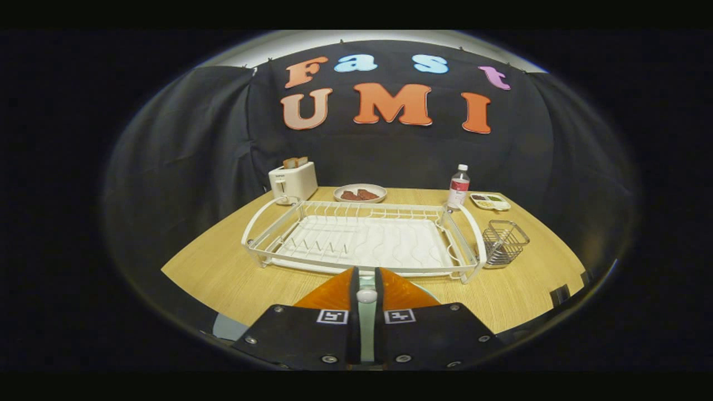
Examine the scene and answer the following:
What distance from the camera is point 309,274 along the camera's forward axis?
1.034ft

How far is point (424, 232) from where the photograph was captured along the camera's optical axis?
445 millimetres

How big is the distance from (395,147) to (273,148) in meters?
0.654

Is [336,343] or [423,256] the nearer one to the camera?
[336,343]

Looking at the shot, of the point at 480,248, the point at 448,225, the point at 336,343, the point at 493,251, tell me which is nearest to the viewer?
the point at 336,343

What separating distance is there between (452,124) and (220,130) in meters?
1.198

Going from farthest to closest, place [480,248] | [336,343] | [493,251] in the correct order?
[493,251] → [480,248] → [336,343]

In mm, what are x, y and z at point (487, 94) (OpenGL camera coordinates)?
(622, 639, -548)

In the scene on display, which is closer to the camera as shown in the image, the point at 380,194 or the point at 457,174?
the point at 457,174

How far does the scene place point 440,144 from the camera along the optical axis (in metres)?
0.724

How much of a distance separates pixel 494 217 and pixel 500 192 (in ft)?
1.170

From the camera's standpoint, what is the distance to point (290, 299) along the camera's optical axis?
256mm

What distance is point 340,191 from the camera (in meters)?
0.747

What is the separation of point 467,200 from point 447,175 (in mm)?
172

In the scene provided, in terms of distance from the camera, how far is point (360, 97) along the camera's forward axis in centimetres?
69.6

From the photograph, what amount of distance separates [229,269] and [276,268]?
0.121m

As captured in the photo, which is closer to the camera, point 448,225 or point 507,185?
point 448,225

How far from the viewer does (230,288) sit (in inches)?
9.85

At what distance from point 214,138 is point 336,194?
80.4cm

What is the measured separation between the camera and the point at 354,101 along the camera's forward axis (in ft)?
2.326

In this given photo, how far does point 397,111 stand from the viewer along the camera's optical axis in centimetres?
69.6

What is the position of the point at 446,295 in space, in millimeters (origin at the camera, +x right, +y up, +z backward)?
(144, -168, -247)

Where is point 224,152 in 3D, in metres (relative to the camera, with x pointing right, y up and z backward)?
(-0.765, 0.359, -0.773)
